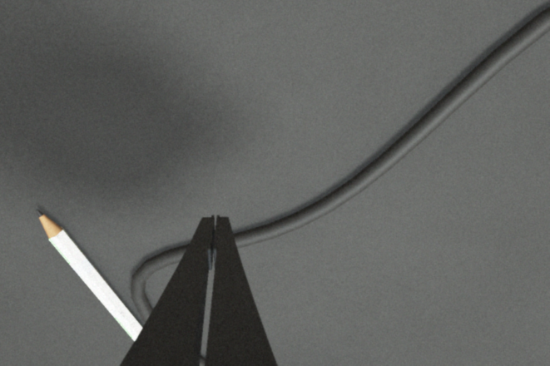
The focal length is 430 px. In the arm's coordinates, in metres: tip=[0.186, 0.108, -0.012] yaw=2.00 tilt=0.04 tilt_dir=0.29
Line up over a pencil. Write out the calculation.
Pencil: pixel (90, 275)
Spot straight below the gripper: (223, 152)
Error right in the image: about -0.063 m
Error up in the image: about -0.060 m
Image right, in the arm's axes = (cos(yaw), sin(yaw)) = (cos(2.00), sin(2.00)) = (-0.416, 0.909)
Image up, in the arm's axes = (-sin(yaw), cos(yaw)) = (-0.909, -0.416)
Move = error right * image right + error up * image up = -0.063 * (-0.416, 0.909) + (-0.060) * (-0.909, -0.416) = (0.081, -0.032) m
Target = tip + move = (0.186, 0.108) + (0.081, -0.032) = (0.267, 0.076) m
Distance to move = sqrt(0.081^2 + (-0.032)^2) = 0.087 m
Lined up to begin with (within 0.02 m)? 0.087 >= 0.02, so no
